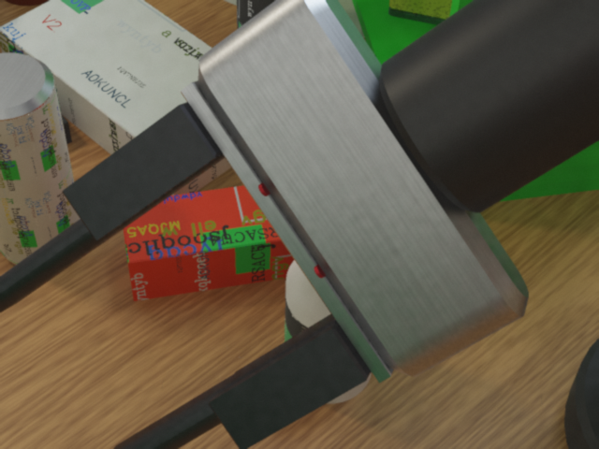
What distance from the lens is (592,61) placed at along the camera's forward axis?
0.31 metres

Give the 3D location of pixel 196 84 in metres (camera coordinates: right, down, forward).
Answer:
(-0.035, -0.048, 0.363)

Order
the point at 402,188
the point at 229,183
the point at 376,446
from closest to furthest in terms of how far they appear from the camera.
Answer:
1. the point at 402,188
2. the point at 376,446
3. the point at 229,183

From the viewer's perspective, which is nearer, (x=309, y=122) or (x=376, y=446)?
(x=309, y=122)

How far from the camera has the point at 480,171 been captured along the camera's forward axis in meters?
0.33

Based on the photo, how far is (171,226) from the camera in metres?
0.63

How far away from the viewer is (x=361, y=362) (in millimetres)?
368

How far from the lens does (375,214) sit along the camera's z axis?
353 mm

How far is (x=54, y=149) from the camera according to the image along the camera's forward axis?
59.4 centimetres

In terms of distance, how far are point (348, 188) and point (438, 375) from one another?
0.29 meters

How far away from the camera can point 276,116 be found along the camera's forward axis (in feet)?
1.16

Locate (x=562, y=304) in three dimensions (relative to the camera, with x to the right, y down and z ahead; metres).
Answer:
(0.161, 0.049, 0.651)

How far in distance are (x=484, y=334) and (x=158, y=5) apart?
542mm

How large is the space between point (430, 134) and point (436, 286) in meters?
0.06

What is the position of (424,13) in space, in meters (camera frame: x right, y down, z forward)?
(0.094, -0.158, 0.799)

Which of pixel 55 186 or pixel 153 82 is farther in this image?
pixel 153 82

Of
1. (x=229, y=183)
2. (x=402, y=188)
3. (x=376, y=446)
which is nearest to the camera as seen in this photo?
(x=402, y=188)

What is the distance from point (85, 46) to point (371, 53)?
0.42 meters

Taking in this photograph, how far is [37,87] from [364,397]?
0.815ft

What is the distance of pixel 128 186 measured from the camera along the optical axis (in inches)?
14.65

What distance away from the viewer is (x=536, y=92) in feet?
1.03

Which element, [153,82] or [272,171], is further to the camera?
[153,82]

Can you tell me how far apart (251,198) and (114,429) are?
0.16m
